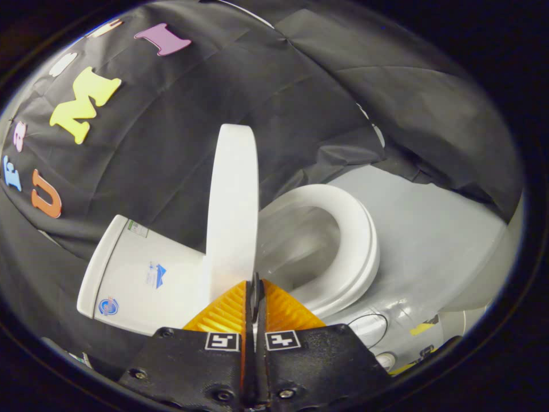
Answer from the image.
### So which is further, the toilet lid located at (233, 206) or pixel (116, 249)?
Pixel (116, 249) sits farther back.

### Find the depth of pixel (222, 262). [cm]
Roughly 13.3 centimeters from the viewpoint.

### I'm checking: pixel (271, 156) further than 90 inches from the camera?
no

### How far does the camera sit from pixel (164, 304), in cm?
Around 32.4 centimeters.

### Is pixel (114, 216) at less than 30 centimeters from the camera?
no

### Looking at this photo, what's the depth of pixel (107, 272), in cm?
Approximately 24.9 centimeters.

